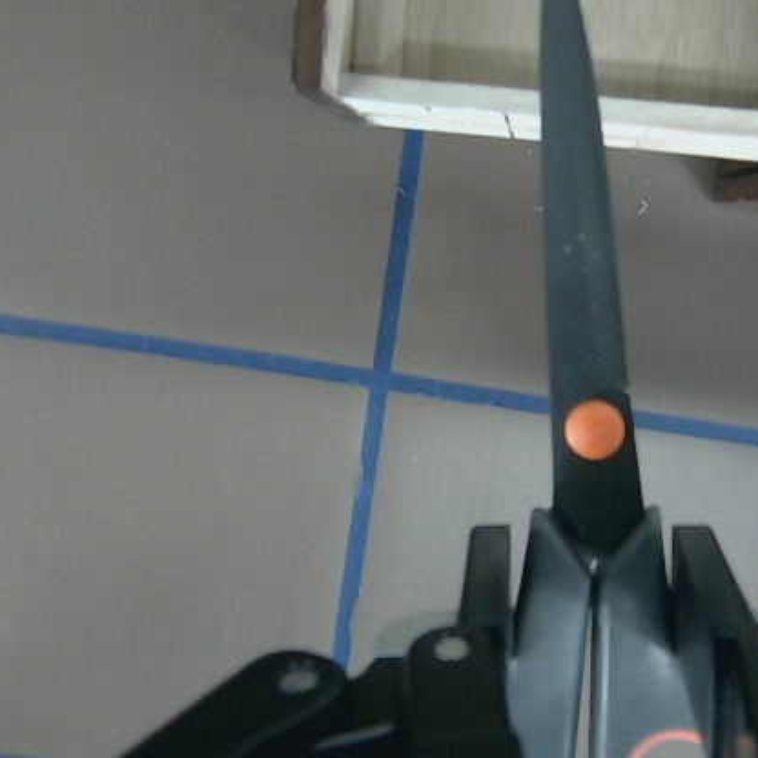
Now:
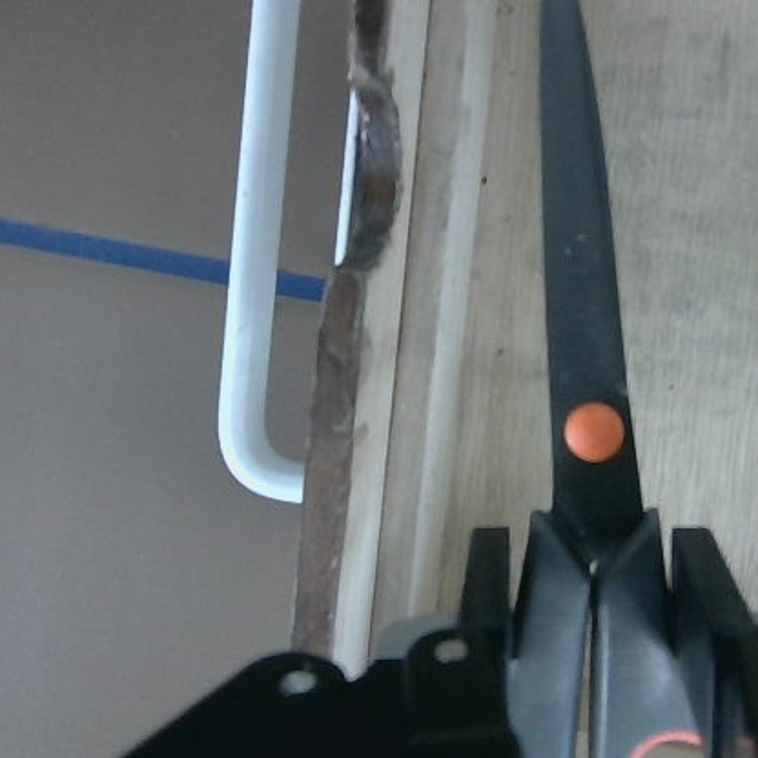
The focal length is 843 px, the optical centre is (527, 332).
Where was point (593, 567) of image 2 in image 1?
moved
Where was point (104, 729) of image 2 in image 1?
[126, 281]
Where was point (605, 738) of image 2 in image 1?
moved
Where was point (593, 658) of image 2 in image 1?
moved
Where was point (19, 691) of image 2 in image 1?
[52, 248]
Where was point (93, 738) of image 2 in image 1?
[117, 289]
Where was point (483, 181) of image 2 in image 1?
out of view
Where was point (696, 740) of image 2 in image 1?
moved
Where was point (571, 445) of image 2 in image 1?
moved
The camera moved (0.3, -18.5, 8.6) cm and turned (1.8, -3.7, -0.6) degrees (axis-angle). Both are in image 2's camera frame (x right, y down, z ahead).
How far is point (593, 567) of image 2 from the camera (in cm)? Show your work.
Same point in image 1: it moved, so can't triangulate
Depth by eye ≈ 14.6 cm
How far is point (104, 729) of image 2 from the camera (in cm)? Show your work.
Same point in image 1: (126, 281)
Lens distortion: small
Corrected for the turn = (126, 281) rotated by (-1.8, 3.7, 0.6) degrees = (192, 305)
Shift in y = 305 - 729 = -424 px
Pixels from centre = 305 - 332 = -27 px
Depth = (focal length · move down - pixels from centre · move ahead) / shift = (843 · (-18.5) - (-27) · 8.6) / (-424) = (-15595.5 - (-232.2)) / (-424) = -15363.3 / (-424) = 36.2 cm
